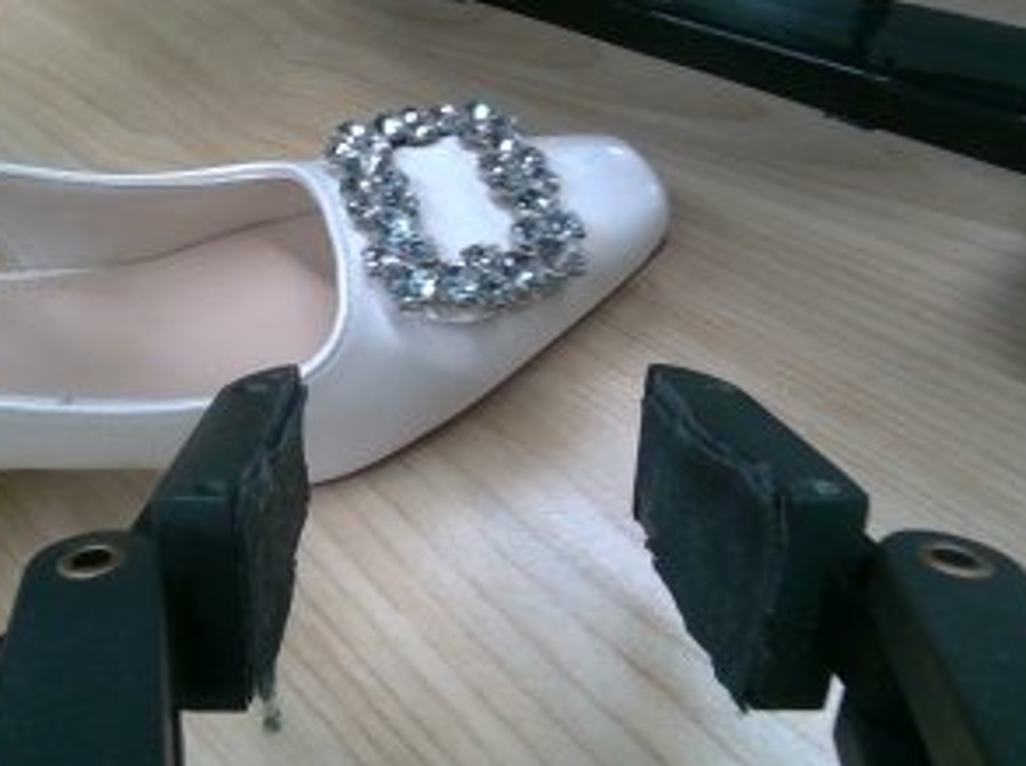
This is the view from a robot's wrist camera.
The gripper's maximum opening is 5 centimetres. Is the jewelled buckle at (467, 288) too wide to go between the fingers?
No.
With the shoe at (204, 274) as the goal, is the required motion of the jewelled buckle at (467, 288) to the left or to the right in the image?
Left.
